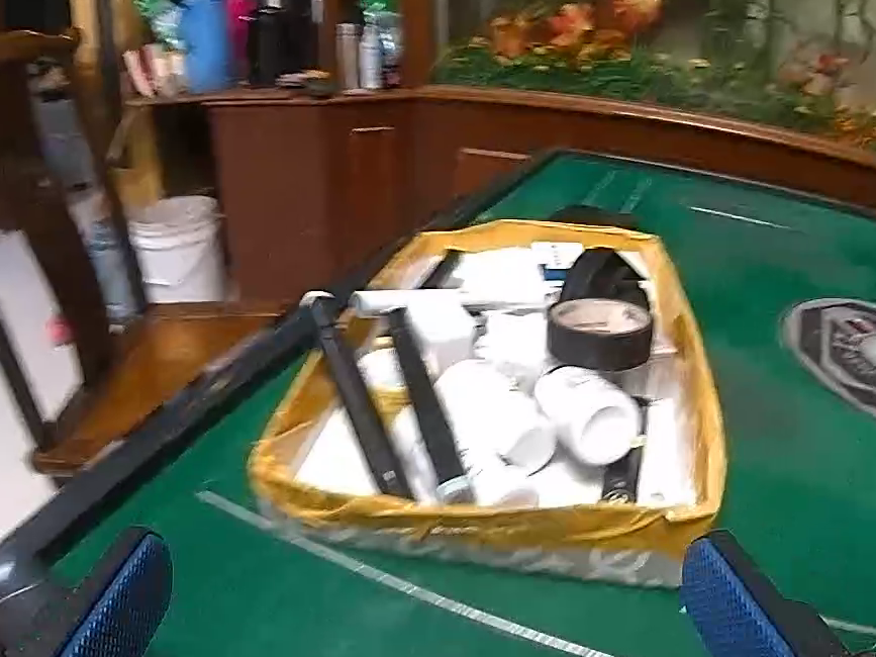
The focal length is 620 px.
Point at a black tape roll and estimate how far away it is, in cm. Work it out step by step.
Location: (590, 332)
Endpoints: (546, 331), (652, 337)
Span in the image = √((652 - 546)² + (337 - 331)²) = 106 px
Physical span ≈ 5.3 cm
Depth = focal length · physical span / span in the image = 620 · 5.3 / 106 = 31.0 cm
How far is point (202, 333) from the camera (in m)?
0.933
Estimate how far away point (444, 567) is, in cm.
24.7
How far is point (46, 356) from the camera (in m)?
1.815
